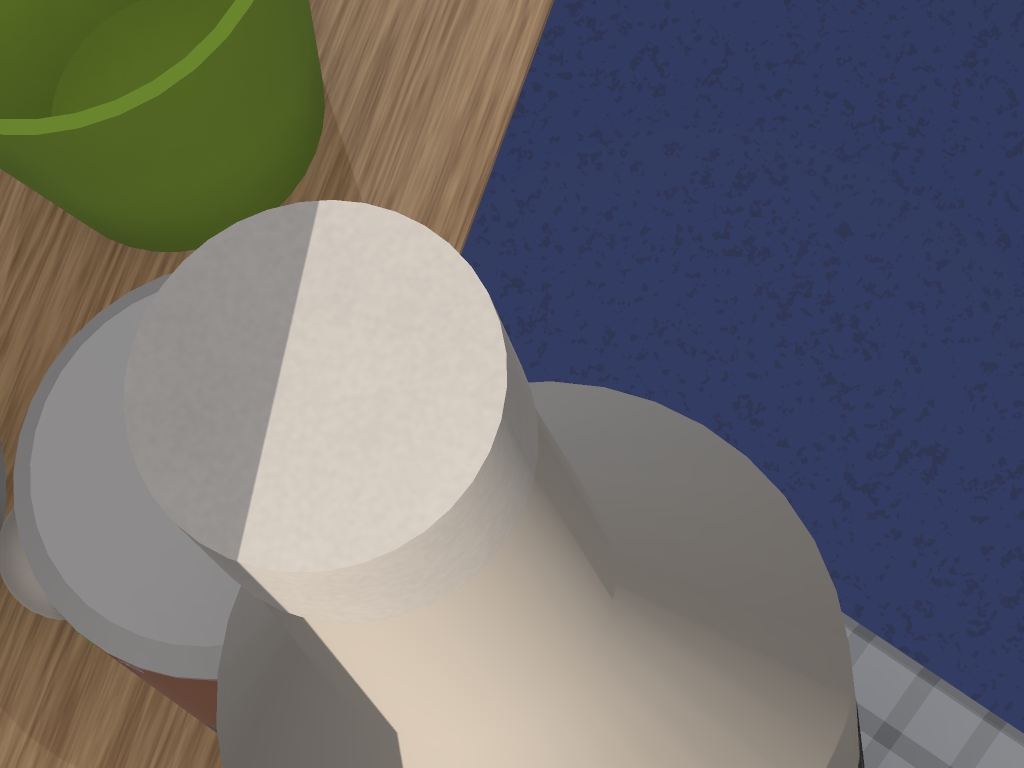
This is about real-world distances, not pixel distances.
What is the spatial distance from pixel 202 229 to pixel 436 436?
333 millimetres

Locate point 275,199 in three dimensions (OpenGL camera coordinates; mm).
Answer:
(-48, 38, -528)

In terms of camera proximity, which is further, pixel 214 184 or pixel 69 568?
pixel 214 184

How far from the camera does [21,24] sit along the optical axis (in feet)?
1.74

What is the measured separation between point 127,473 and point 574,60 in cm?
92.1

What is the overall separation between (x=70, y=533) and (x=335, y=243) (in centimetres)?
19.6

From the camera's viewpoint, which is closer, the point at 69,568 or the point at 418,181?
the point at 69,568

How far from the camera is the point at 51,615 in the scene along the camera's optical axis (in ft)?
1.63

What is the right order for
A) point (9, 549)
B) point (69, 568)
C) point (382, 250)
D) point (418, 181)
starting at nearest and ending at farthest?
1. point (382, 250)
2. point (69, 568)
3. point (9, 549)
4. point (418, 181)

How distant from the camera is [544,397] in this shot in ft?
0.98

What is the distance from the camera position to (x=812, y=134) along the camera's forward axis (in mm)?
1257

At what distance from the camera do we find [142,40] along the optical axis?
1.791ft

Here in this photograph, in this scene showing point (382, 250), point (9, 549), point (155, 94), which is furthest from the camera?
point (9, 549)

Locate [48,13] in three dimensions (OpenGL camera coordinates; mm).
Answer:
(-96, 77, -535)

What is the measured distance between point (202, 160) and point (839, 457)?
755mm

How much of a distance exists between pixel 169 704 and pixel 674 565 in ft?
0.83

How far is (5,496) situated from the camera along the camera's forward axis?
522 millimetres

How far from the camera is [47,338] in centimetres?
53.2

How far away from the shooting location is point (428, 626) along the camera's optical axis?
215 mm

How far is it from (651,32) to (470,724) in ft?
3.49

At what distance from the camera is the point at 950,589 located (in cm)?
117.6

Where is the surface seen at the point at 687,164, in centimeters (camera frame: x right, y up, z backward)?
(8.6, 10.7, -126.2)

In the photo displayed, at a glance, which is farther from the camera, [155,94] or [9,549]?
[9,549]
